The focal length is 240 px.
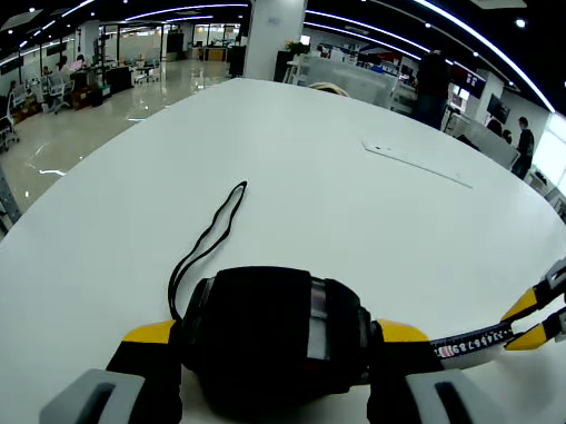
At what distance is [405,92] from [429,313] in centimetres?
343.7

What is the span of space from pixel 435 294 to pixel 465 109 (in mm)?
4566

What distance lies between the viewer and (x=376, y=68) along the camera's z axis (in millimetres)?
4467

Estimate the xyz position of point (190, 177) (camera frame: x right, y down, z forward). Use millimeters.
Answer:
(-111, -42, 268)

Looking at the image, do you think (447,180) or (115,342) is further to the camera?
(447,180)

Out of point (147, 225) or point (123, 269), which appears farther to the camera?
point (147, 225)

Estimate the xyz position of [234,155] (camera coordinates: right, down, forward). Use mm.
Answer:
(-70, -81, 325)

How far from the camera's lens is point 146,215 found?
20.7 centimetres

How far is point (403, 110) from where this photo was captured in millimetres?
2783

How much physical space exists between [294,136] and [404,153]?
26.4 centimetres

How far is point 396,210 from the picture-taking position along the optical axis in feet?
0.93

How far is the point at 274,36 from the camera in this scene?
14.099 feet

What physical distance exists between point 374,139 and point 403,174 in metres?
0.15

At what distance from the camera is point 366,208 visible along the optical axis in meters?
0.28

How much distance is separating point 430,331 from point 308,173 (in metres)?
0.24

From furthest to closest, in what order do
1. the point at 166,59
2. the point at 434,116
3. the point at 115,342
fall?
the point at 166,59 → the point at 434,116 → the point at 115,342

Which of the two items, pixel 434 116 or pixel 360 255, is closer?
pixel 360 255

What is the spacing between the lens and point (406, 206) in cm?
29.8

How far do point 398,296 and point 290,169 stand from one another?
0.688 ft

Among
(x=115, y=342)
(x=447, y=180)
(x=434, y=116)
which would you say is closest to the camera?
(x=115, y=342)

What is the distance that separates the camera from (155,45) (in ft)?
13.49

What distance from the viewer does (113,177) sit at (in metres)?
0.24

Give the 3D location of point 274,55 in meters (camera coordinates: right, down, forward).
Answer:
(-0.220, -3.578, 4.524)
